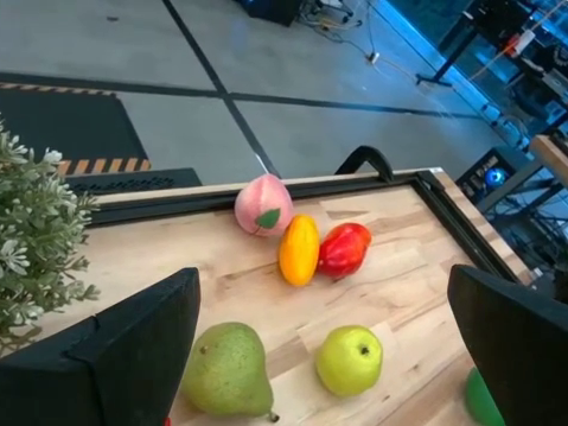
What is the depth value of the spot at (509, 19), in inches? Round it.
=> It's roughly 156 in from the lens.
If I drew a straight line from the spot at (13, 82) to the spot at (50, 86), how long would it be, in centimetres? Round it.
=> 14 cm or so.
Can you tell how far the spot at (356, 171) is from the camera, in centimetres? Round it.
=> Roughly 81 cm from the viewpoint.
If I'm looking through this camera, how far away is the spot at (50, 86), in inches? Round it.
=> The spot at (50, 86) sits about 70 in away.
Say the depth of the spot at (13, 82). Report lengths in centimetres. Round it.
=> Roughly 168 cm from the viewpoint.
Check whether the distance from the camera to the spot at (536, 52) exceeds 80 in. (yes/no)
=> yes
